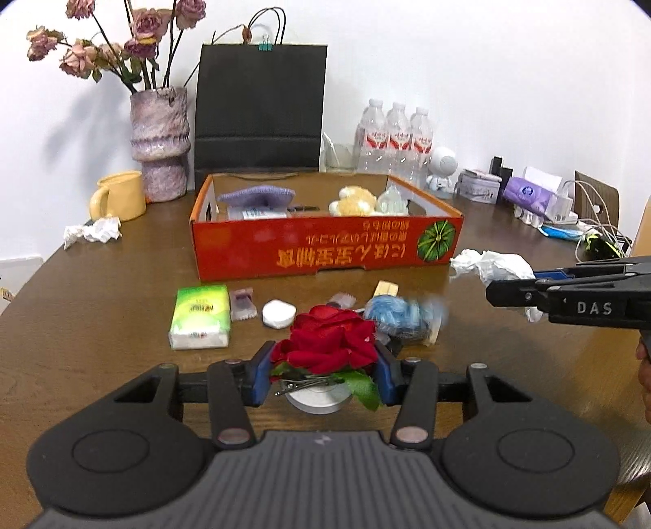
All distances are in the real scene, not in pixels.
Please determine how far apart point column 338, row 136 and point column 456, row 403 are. 0.65 meters.
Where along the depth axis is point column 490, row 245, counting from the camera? 0.48 meters.
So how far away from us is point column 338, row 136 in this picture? 0.68 meters.
